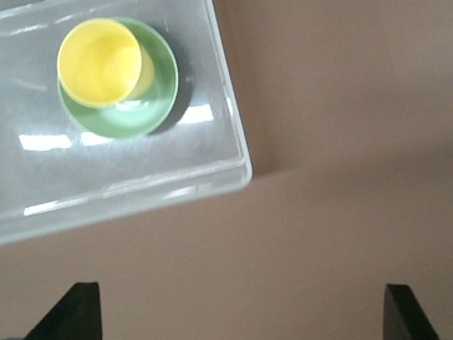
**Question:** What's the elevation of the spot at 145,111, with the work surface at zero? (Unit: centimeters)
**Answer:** 3.6 cm

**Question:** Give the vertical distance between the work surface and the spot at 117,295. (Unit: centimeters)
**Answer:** 0.0 cm

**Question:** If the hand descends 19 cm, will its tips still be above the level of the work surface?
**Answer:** yes

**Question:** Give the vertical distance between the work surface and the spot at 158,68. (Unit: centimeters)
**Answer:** 4.7 cm

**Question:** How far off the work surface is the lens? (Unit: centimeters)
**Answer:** 51.4 cm

